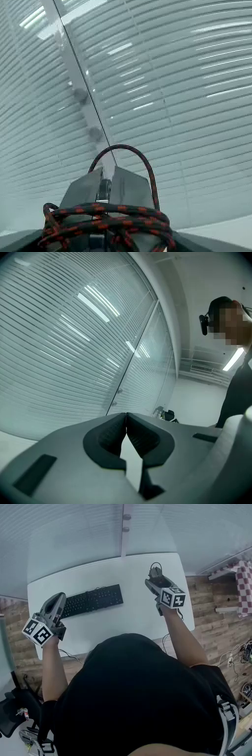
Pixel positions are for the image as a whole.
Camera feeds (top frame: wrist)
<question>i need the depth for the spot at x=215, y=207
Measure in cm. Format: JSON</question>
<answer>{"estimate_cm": 38.2}</answer>
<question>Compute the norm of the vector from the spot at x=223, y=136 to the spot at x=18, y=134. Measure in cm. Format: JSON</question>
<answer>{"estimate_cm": 66.2}</answer>
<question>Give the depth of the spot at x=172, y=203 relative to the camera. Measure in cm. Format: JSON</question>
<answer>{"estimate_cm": 40.4}</answer>
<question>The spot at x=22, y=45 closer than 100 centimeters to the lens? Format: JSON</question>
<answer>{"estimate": true}</answer>
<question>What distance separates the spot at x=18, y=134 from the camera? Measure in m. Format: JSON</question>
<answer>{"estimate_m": 0.467}</answer>
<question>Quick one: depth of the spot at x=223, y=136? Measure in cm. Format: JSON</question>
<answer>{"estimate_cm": 36.4}</answer>
